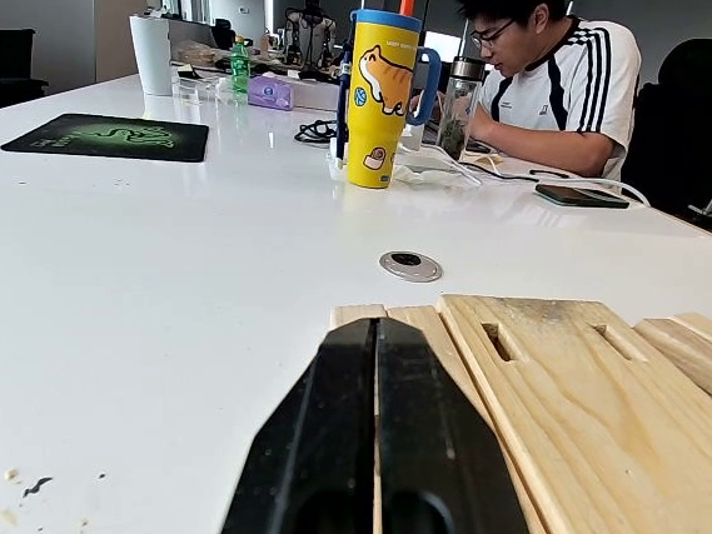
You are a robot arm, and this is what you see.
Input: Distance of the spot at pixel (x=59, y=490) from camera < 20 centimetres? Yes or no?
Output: Yes
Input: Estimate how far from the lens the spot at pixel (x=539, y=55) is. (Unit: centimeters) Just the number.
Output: 102.4
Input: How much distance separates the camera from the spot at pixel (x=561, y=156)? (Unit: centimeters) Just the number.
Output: 93.5
